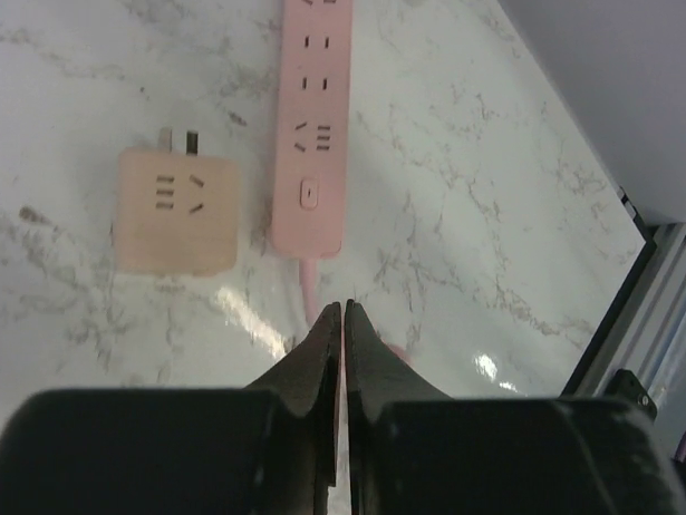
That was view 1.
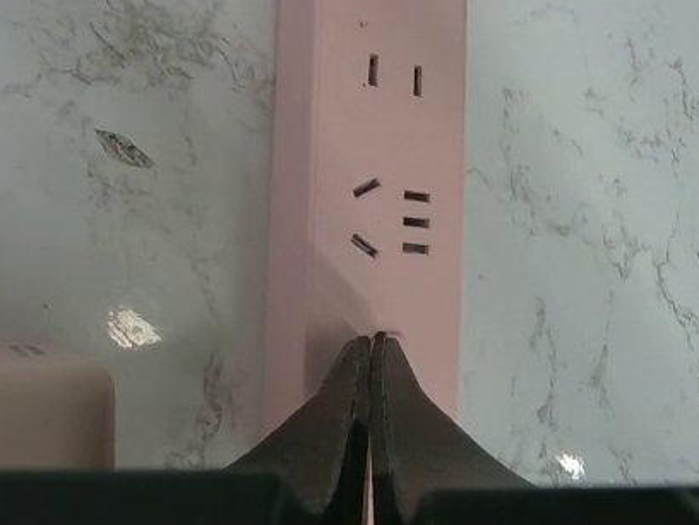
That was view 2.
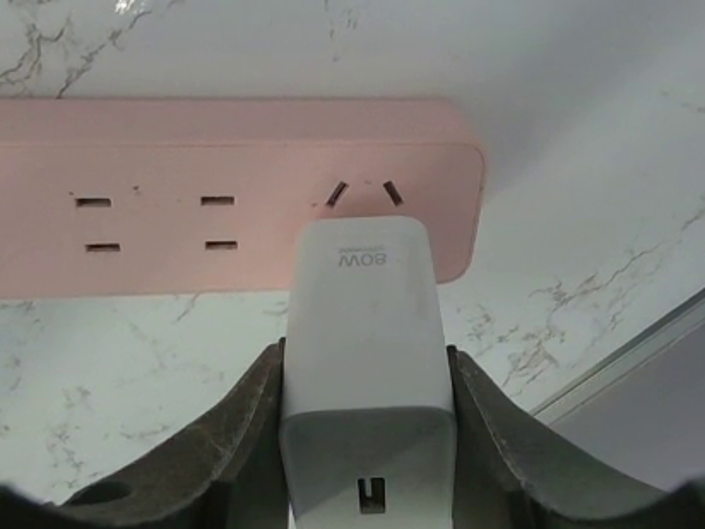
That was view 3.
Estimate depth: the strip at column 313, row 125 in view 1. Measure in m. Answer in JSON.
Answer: {"result_m": 0.277}
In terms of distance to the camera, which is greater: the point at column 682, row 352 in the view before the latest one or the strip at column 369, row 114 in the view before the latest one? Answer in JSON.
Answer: {"result": "point at column 682, row 352 in the view before the latest one"}
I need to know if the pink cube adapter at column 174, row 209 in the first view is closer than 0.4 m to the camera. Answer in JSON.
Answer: {"result": true}
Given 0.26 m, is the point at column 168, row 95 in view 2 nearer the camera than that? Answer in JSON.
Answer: {"result": true}
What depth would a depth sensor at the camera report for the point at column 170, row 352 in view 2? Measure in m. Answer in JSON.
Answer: {"result_m": 0.161}
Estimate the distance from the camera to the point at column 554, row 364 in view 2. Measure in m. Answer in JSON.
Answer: {"result_m": 0.222}
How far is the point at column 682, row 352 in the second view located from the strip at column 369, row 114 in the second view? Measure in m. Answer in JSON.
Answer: {"result_m": 0.174}
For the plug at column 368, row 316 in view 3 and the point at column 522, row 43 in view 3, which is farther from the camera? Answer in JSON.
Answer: {"result": "point at column 522, row 43 in view 3"}
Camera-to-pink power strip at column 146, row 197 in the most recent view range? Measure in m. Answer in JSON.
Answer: {"result_m": 0.155}
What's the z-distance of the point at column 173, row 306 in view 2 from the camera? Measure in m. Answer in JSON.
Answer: {"result_m": 0.162}
